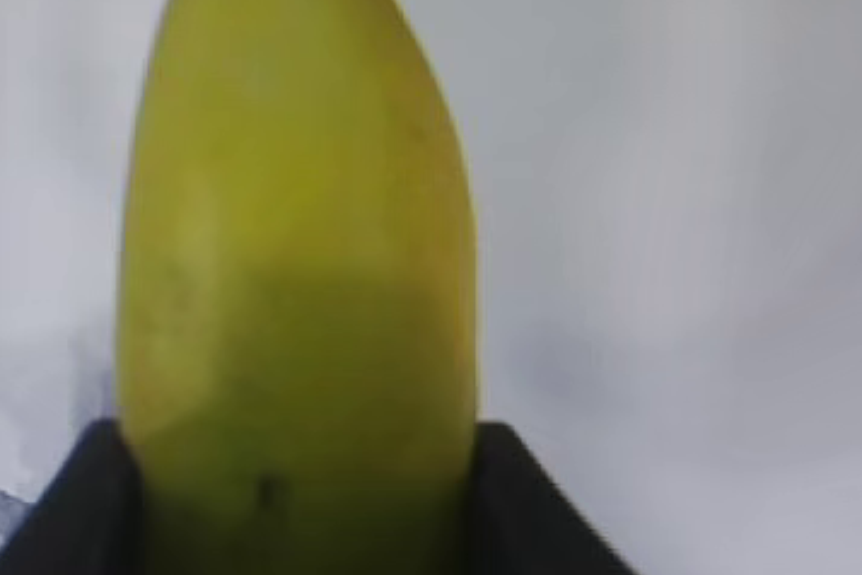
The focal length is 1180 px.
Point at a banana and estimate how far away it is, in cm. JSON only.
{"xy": [295, 288], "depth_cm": 9.0}
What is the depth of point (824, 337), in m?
0.254
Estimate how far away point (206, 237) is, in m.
0.091
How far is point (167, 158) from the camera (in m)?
0.094
